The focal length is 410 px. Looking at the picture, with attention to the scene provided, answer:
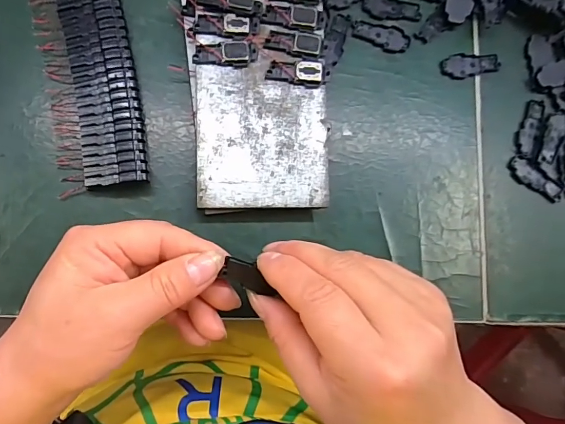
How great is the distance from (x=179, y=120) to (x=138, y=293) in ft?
0.424

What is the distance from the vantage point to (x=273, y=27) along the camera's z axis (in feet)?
0.865

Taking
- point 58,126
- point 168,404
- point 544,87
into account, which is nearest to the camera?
point 58,126

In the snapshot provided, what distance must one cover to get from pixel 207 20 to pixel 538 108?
0.228m

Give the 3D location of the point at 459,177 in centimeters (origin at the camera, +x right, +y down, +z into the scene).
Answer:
(11.2, -2.1, 29.2)

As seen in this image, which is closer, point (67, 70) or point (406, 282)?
point (406, 282)

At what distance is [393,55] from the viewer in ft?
0.976

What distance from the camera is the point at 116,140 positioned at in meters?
0.235

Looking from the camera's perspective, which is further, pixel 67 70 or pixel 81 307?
pixel 67 70

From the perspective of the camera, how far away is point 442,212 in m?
0.286

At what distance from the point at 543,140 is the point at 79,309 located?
30.6 cm

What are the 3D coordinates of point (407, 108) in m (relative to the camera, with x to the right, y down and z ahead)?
(0.080, -0.068, 0.294)

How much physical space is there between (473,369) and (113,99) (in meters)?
1.033

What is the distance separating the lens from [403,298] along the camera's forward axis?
183 mm

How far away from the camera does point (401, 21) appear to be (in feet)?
0.984

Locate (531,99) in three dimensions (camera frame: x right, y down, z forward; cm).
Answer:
(16.3, -7.5, 31.2)

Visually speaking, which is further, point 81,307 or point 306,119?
point 306,119

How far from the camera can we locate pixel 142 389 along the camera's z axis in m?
0.284

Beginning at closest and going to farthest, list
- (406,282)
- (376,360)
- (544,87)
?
(376,360), (406,282), (544,87)

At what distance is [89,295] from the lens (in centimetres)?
16.6

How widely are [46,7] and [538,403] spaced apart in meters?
1.266

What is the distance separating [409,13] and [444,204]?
5.13 inches

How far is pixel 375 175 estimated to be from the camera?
0.283 metres
